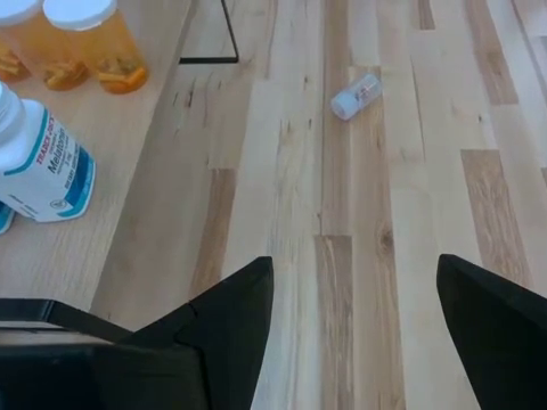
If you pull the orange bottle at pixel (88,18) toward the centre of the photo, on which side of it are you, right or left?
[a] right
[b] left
a
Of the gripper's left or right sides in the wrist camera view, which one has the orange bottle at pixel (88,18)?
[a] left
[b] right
a
